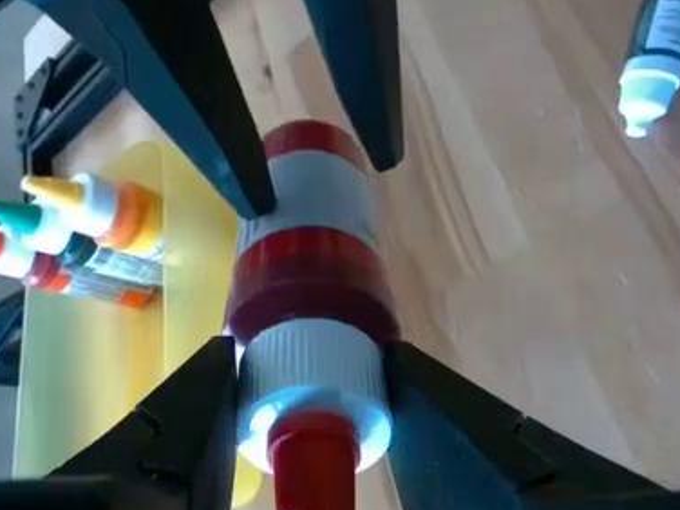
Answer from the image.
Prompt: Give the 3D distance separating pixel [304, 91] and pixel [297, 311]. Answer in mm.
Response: 247

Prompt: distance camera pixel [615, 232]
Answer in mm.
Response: 223

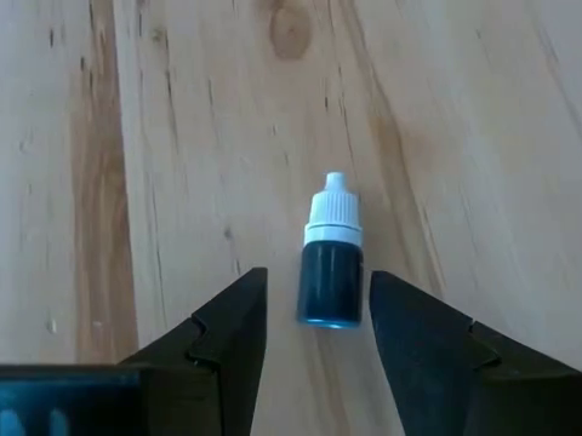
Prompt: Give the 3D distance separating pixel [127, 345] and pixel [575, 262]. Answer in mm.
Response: 161

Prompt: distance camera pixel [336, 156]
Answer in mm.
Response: 146

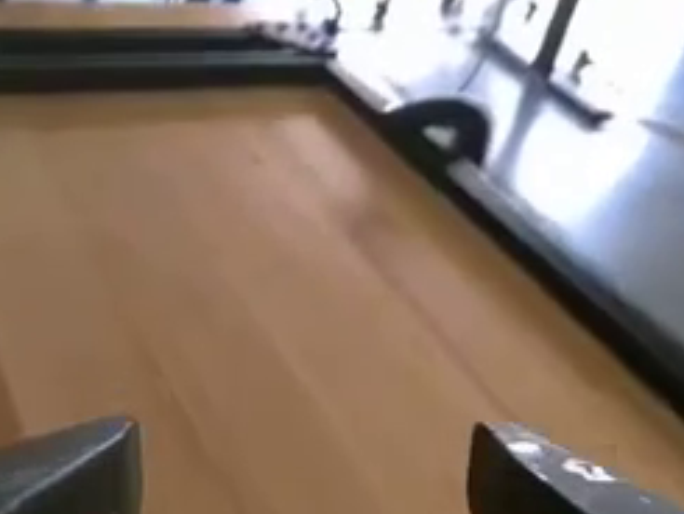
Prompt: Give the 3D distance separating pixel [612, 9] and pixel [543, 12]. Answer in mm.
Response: 521

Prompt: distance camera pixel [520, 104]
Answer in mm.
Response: 3220

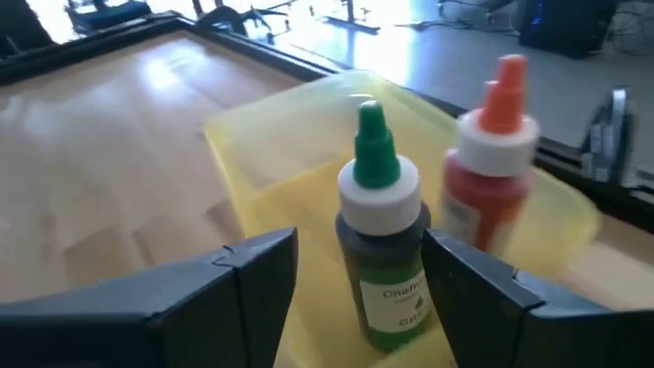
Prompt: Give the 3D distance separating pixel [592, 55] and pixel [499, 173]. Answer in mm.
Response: 2697

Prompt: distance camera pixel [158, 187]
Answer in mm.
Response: 283

